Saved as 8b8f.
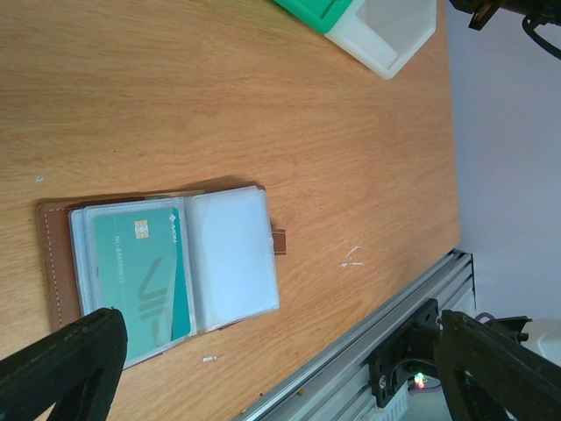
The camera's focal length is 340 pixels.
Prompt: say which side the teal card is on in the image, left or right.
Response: Left

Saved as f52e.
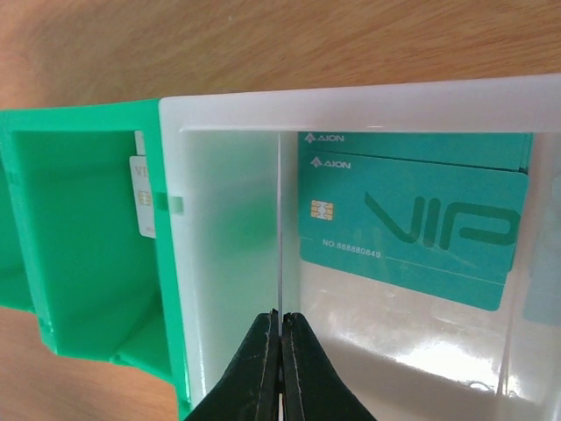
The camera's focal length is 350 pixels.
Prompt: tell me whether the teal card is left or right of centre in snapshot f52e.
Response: Right

